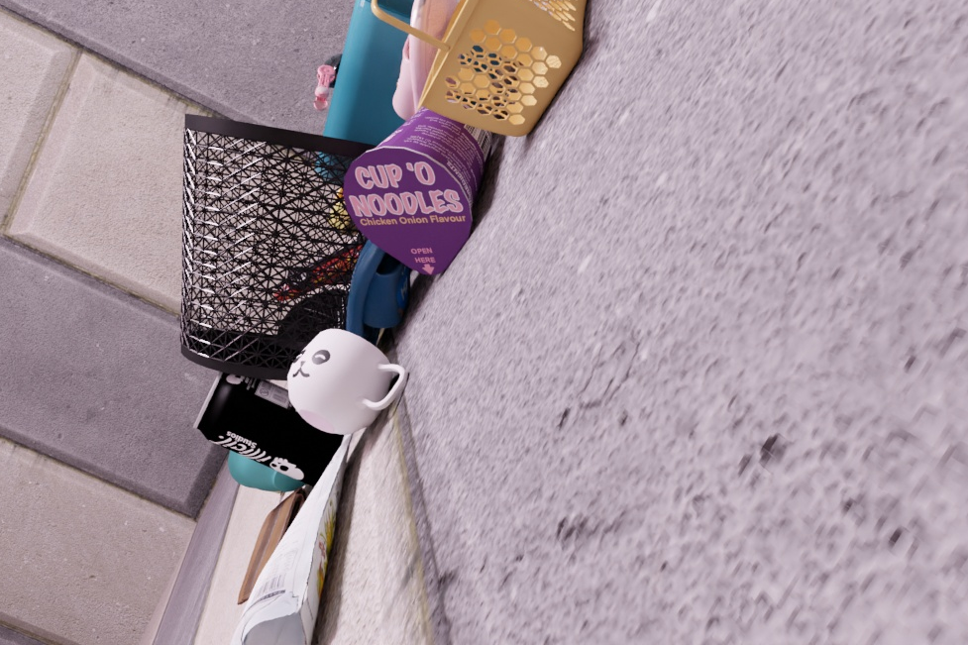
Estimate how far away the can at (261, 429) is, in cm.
93.8
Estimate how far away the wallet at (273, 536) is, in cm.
99.3
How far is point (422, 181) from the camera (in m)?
0.78
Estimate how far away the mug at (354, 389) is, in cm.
80.5
